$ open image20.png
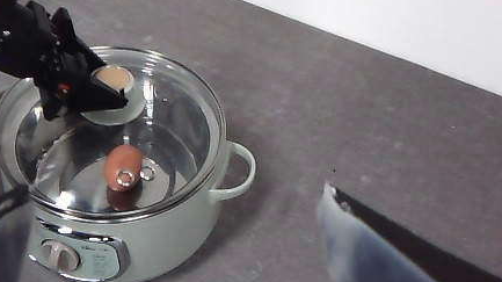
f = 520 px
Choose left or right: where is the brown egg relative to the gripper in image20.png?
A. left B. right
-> A
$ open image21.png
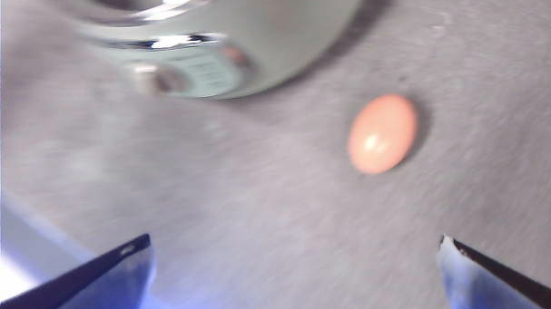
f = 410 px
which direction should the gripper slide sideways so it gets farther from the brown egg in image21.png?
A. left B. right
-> A
